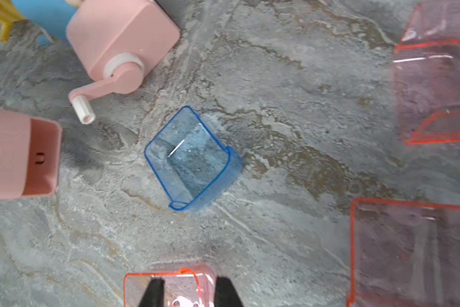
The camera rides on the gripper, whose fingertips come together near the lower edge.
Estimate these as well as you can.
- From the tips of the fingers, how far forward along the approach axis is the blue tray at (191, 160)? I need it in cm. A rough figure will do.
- 13 cm.
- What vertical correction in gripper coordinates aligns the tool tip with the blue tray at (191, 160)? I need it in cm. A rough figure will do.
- Down 3 cm.
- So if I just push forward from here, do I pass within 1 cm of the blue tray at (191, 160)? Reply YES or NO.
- NO.
